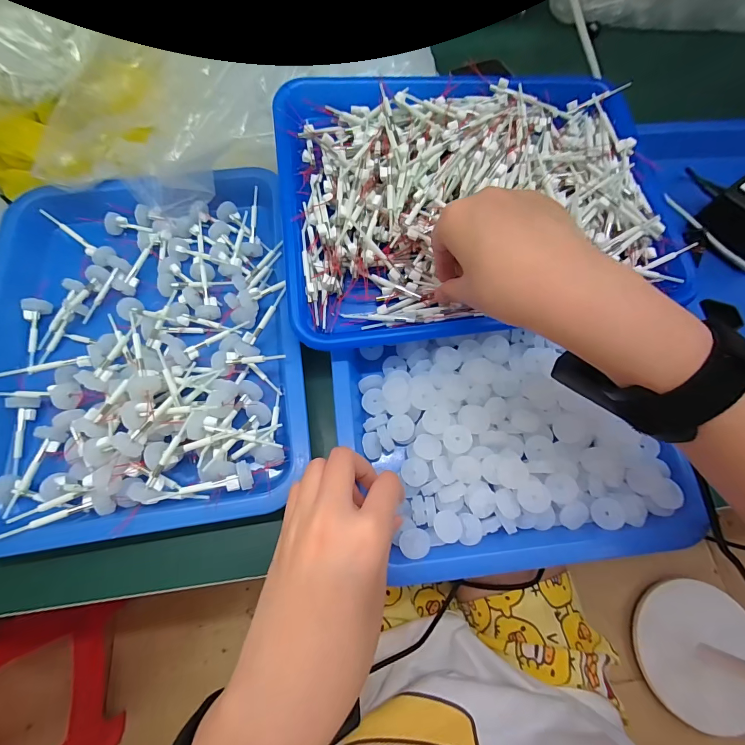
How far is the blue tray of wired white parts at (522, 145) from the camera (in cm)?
32.0
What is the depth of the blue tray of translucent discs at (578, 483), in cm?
28.3
